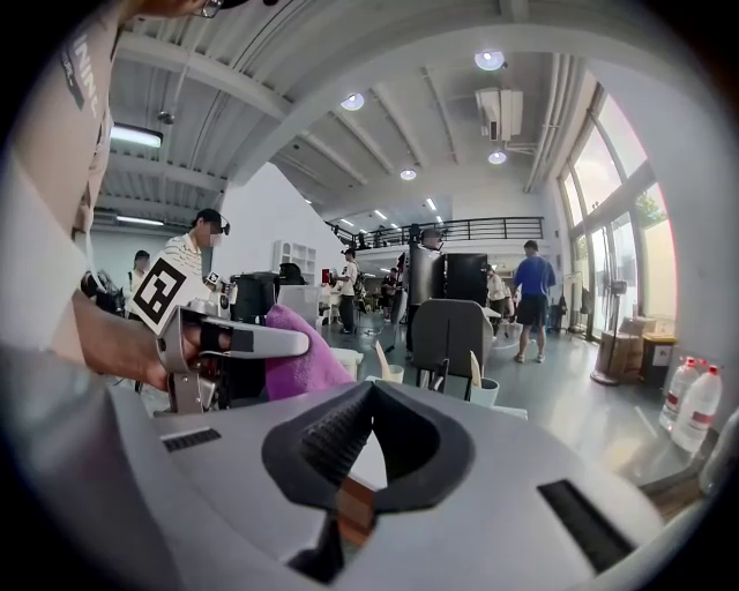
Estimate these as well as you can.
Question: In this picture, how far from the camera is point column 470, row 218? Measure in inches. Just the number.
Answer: 213.8

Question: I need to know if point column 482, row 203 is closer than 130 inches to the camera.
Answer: No

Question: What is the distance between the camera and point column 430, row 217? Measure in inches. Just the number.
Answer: 257.0

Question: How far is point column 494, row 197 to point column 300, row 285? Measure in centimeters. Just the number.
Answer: 676.4

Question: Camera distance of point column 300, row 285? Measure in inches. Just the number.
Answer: 71.3

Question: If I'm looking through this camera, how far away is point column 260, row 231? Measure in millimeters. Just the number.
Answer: 3094

